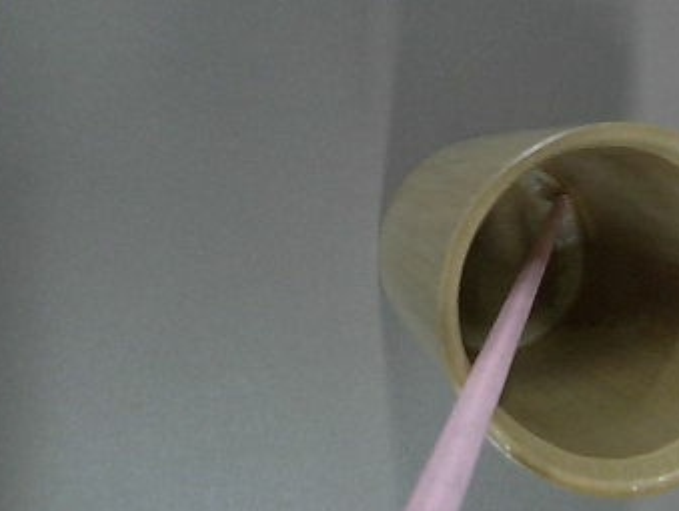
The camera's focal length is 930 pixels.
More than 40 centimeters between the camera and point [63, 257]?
nope

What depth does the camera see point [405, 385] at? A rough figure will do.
From the viewpoint of this photo, point [405, 385] is 33 centimeters away.

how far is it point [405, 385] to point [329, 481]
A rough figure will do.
The estimated distance from point [329, 481] to point [405, 385] is 4 centimeters.

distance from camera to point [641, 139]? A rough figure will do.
The photo places point [641, 139] at a depth of 20 centimeters.

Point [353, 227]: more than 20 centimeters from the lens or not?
yep

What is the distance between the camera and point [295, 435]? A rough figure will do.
The depth at point [295, 435] is 33 centimeters.

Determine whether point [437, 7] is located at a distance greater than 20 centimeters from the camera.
yep

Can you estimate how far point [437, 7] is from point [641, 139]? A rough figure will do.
Going straight from point [641, 139] to point [437, 7] covers 14 centimeters.

